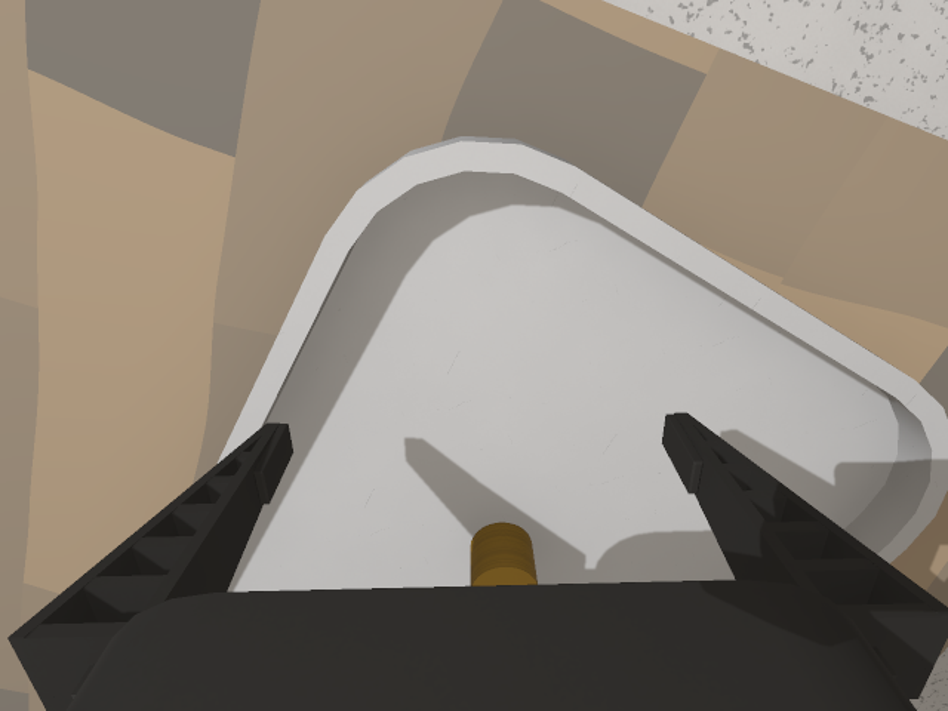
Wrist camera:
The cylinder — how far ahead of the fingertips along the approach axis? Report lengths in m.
0.019 meters
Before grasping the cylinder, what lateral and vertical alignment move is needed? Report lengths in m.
0.010 meters to the right; 0.064 meters down
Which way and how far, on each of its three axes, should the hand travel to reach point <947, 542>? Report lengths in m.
0.189 meters to the right; 0.079 meters down; 0.040 meters forward
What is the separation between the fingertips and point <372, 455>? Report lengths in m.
0.063 meters
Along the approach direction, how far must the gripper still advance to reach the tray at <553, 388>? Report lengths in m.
0.038 meters
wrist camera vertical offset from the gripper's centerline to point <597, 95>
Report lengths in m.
0.084 meters up
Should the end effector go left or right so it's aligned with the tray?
Right
